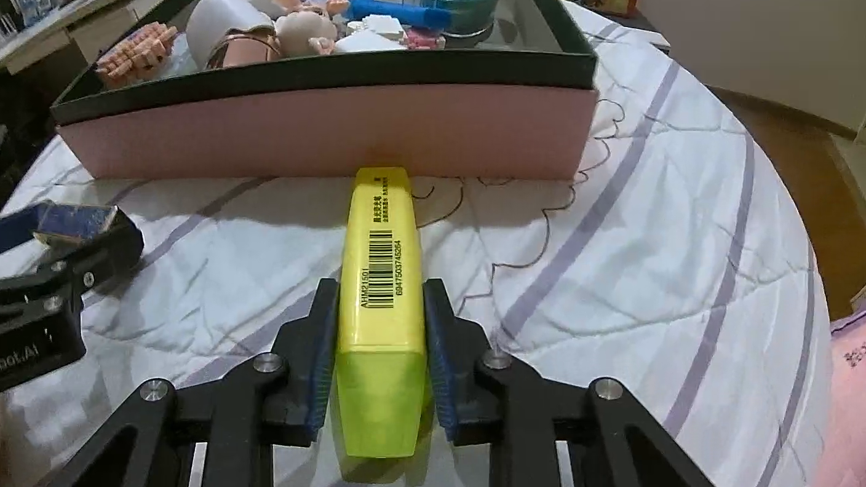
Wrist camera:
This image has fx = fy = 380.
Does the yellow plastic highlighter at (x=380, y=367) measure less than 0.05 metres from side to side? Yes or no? Yes
